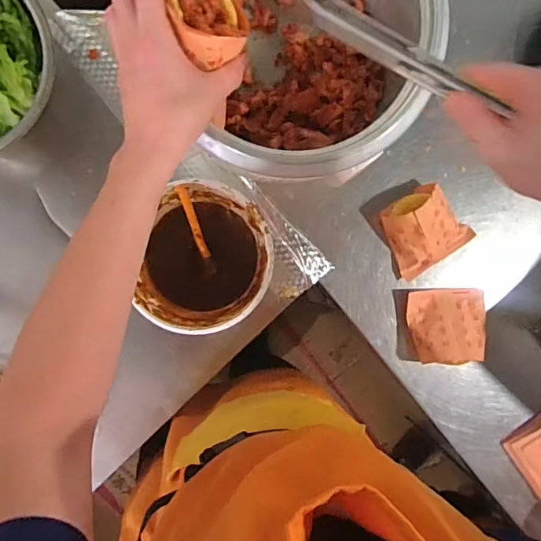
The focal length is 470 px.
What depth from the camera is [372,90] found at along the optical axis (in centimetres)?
60.3

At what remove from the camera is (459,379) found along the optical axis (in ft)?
2.54

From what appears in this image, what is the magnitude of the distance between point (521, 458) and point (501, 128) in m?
0.64

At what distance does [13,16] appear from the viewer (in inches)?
24.64

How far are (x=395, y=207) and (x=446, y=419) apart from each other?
354mm

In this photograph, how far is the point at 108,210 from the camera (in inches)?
14.36

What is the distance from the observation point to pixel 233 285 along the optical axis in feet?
2.36

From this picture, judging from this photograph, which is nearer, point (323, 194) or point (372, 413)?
point (323, 194)

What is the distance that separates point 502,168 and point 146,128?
274 mm

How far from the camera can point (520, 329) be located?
2.763 feet

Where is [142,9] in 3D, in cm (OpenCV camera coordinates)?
(-9.8, -20.0, 36.2)

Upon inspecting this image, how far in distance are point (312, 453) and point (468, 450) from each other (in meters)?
0.49

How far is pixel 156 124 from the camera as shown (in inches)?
14.90

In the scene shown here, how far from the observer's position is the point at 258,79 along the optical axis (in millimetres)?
626

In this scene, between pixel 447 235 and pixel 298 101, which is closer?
pixel 298 101

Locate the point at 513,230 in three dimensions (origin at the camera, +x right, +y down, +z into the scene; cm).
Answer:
(39.3, -6.4, 76.6)

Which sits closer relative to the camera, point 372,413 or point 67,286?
point 67,286

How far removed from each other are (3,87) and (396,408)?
131.7 cm

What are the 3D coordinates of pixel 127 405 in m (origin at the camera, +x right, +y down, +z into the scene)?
(-0.226, 0.213, 0.750)

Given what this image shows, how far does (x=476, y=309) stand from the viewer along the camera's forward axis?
75.0 centimetres

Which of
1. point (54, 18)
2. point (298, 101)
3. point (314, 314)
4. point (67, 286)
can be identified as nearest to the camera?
point (67, 286)

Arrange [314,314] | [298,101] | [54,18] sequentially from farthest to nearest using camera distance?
[314,314]
[54,18]
[298,101]

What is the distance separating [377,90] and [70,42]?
454 mm
